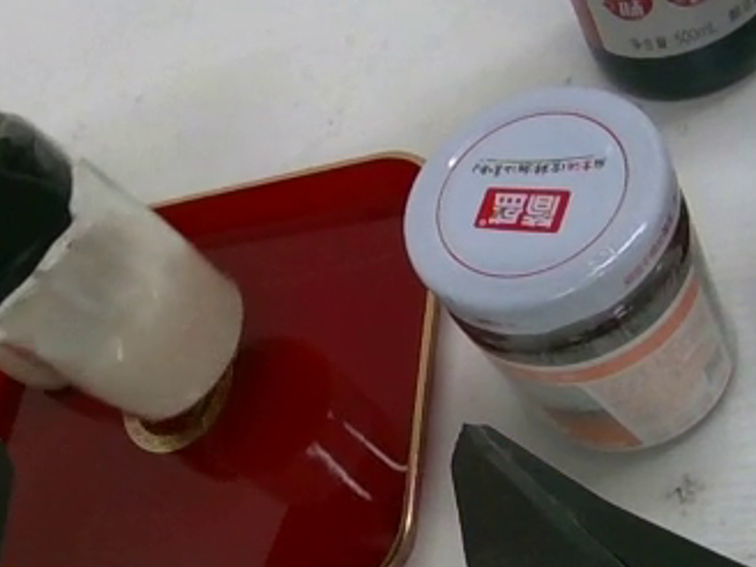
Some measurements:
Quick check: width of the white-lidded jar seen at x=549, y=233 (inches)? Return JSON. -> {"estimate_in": 2.1}
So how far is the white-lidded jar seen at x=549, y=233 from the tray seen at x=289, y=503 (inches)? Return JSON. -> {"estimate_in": 6.0}
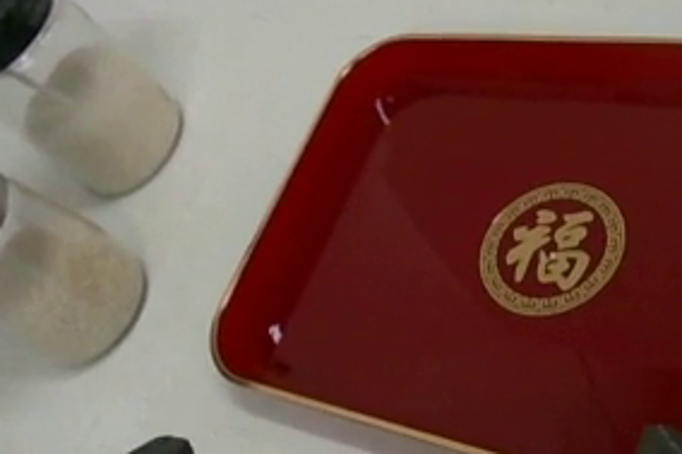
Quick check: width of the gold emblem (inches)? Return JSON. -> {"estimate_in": 2.1}
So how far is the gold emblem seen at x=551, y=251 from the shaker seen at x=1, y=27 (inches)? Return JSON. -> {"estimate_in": 9.8}
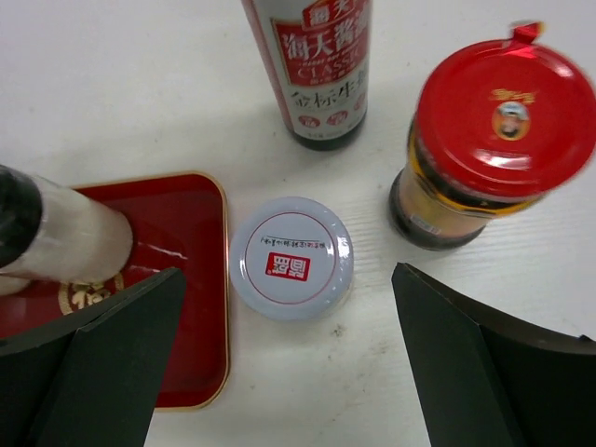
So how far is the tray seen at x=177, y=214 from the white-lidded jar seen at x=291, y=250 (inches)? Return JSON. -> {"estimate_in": 5.8}
